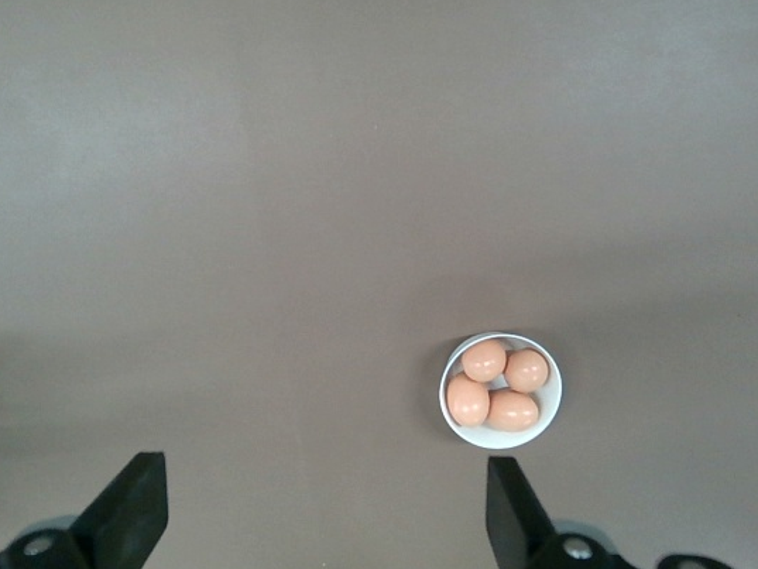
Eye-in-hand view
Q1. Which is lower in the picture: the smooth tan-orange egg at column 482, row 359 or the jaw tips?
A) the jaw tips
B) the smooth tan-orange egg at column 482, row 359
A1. A)

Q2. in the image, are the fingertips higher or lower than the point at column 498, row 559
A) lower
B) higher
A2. B)

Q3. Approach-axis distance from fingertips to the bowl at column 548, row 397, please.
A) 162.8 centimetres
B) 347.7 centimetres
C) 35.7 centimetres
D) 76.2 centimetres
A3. C)

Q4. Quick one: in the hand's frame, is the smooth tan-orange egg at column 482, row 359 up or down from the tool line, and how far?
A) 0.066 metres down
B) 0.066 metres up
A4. A)

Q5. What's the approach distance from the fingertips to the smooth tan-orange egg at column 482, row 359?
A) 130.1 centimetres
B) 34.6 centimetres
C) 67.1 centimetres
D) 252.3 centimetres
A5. B)

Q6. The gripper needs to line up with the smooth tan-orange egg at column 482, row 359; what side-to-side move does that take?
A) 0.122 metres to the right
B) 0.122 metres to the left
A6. A)

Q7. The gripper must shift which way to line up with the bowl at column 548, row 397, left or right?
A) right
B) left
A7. A)

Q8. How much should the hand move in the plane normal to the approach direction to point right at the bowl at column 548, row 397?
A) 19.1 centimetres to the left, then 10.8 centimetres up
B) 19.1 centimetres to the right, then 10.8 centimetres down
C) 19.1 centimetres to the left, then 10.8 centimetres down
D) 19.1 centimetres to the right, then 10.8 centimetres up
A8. B)

